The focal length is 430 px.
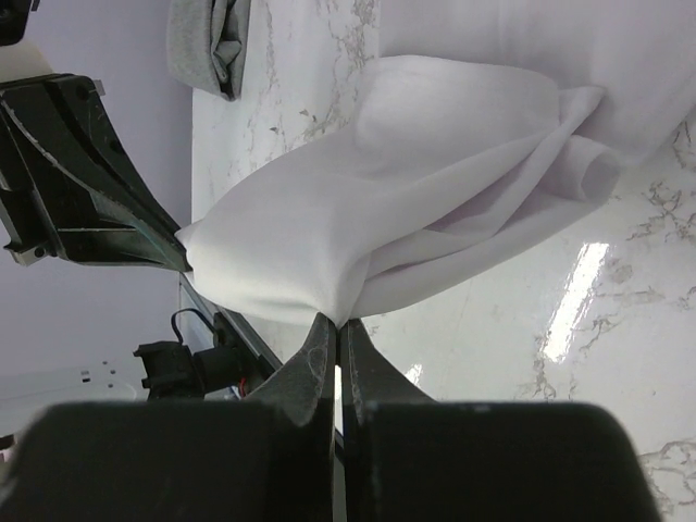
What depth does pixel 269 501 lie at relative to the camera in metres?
0.035

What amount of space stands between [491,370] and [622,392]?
82mm

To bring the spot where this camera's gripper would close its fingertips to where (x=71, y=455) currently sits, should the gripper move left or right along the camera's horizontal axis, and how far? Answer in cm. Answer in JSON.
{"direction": "left", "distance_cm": 1.9}

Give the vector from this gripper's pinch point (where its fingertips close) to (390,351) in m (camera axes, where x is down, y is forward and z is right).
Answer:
(0.058, 0.223, 0.041)

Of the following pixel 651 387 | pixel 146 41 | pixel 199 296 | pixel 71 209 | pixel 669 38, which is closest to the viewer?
pixel 669 38

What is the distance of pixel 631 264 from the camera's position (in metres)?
0.213

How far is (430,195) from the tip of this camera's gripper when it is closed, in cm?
5.6

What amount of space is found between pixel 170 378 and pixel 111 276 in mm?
347

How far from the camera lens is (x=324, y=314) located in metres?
0.139

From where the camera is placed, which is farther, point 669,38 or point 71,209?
point 71,209

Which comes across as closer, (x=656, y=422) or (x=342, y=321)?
(x=342, y=321)

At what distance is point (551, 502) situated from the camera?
29 mm

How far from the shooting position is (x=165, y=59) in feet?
2.270

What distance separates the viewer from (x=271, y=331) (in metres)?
0.564

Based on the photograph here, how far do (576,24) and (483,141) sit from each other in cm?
8.0

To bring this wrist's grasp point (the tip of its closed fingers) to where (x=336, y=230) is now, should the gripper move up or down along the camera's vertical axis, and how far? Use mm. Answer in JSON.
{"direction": "up", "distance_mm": 32}

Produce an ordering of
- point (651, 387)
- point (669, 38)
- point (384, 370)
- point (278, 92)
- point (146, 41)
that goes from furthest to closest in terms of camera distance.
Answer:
1. point (146, 41)
2. point (278, 92)
3. point (651, 387)
4. point (669, 38)
5. point (384, 370)

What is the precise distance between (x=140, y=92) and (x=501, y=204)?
0.704 metres

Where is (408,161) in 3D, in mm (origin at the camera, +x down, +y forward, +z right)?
(-54, 228, 33)

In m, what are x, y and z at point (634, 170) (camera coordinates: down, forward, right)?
(-0.045, 0.206, 0.141)

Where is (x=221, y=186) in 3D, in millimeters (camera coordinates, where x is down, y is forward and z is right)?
(-113, 634, -186)

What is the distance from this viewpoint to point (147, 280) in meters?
0.839

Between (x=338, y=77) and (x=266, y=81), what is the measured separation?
0.140 meters

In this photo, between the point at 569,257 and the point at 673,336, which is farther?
the point at 569,257

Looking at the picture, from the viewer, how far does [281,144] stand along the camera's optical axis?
477 mm

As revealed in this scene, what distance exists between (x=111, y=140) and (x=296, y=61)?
0.799 feet

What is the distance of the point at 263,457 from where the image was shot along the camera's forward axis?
0.107 feet
